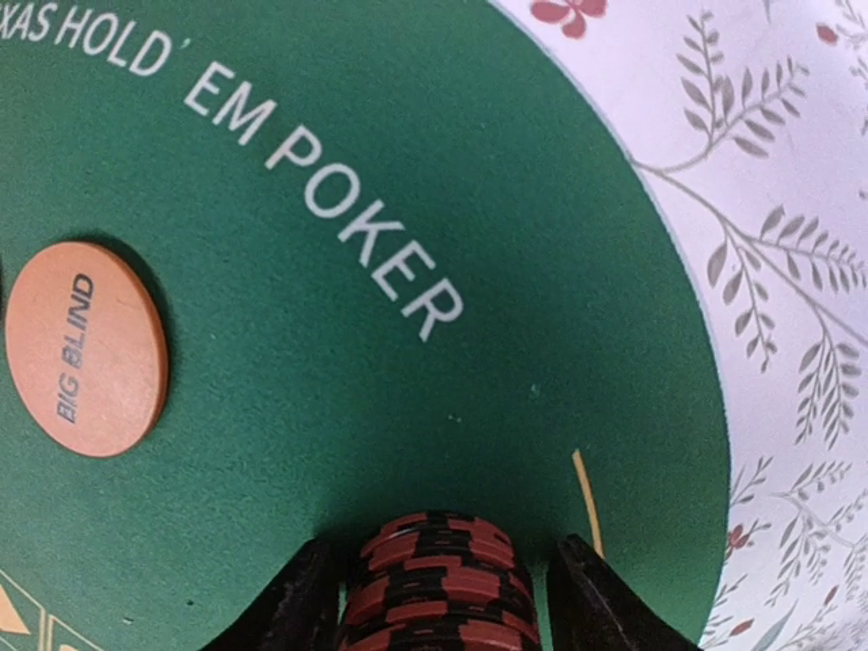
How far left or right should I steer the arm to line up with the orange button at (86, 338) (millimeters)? Left 75 millimeters
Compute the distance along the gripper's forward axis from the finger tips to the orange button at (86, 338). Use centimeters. Approx. 0.8 centimeters
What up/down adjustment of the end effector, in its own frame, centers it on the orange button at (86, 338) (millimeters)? Up 51 millimeters
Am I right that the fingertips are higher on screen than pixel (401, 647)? Yes
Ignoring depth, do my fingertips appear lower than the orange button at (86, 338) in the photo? Yes
